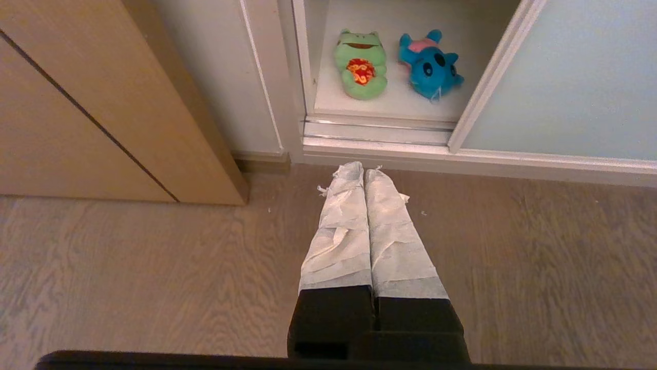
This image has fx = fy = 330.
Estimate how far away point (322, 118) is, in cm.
79.0
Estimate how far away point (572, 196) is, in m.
0.772
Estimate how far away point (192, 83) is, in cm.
45.6
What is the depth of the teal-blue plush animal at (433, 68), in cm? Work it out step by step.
Actual span ≈ 14.6 cm
Edges: (420, 39), (445, 93)
Span in pixels = √((445 − 420)² + (93 − 39)²) = 60 px
Distance = focal length × actual span / span in pixels = 330 × 14.6 / 60 = 80.3 cm
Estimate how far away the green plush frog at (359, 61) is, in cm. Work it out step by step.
Actual span ≈ 15.9 cm
Edges: (358, 33), (362, 99)
Span in pixels = √((362 − 358)² + (99 − 33)²) = 66 px
Distance = focal length × actual span / span in pixels = 330 × 15.9 / 66 = 79.5 cm
